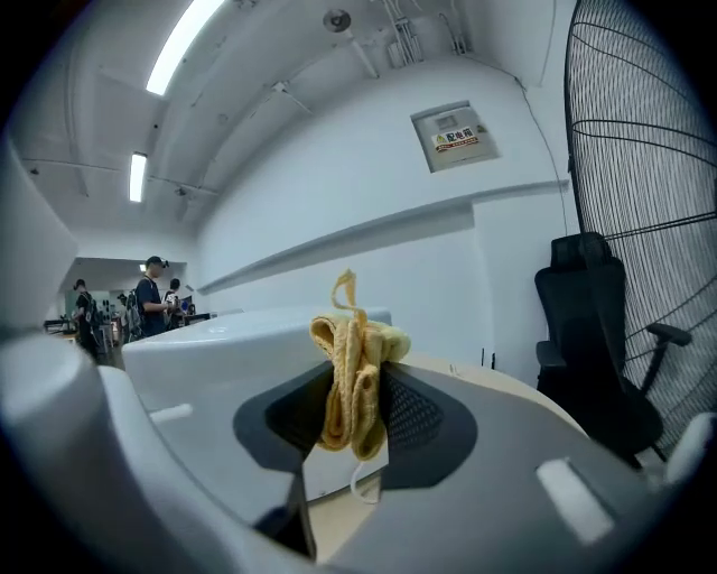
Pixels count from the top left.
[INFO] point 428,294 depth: 41 inches
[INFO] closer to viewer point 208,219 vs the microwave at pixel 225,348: the microwave at pixel 225,348
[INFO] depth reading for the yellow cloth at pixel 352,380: 3 inches
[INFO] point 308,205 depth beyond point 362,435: 49 inches
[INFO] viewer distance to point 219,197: 97 inches
